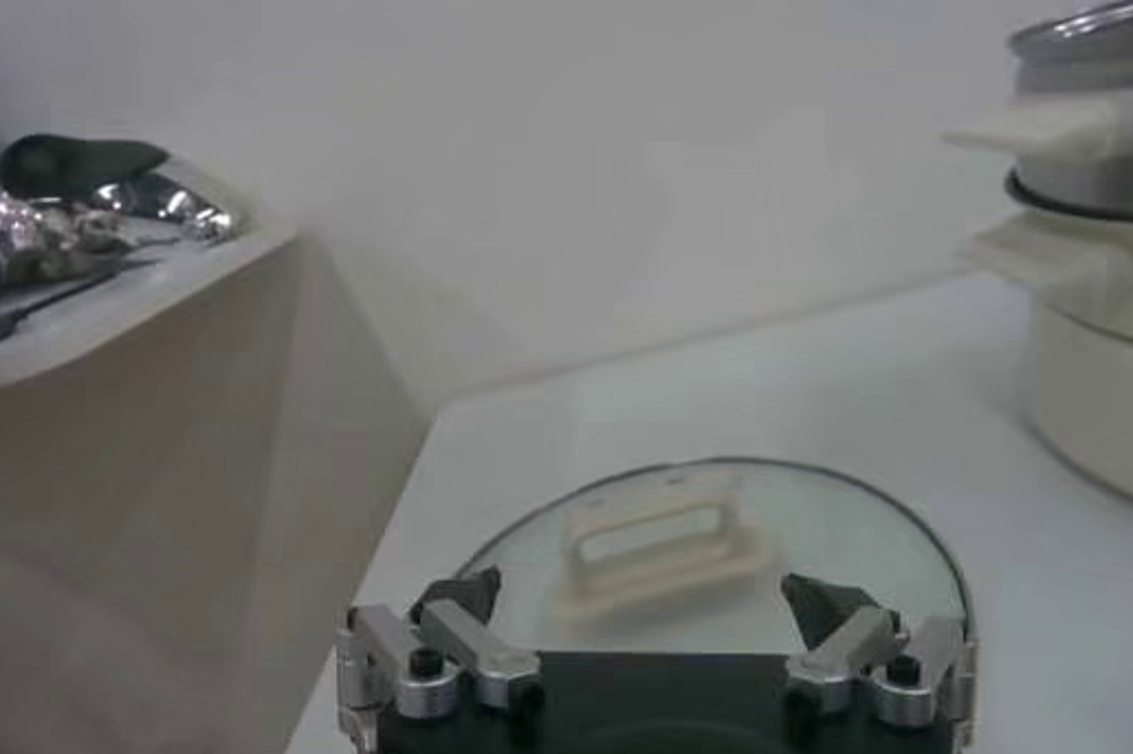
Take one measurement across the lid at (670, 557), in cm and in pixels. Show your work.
Actual size ≈ 26.7 cm
Endpoints: (476, 557), (949, 557)
Size in the image = 949 - 476 = 473 px
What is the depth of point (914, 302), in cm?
64.6
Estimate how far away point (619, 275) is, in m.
0.67
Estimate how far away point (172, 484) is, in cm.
74.8
